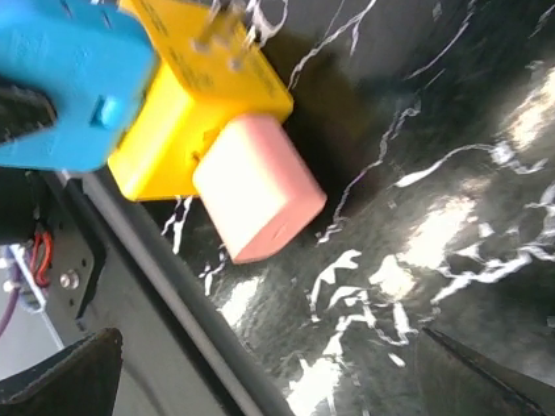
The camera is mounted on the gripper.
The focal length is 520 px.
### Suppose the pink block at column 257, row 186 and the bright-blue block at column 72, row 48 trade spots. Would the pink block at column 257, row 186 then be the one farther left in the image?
yes

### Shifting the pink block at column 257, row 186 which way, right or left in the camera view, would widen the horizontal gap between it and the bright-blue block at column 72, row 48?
right

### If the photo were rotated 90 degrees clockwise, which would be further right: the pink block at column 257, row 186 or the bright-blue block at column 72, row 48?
the bright-blue block

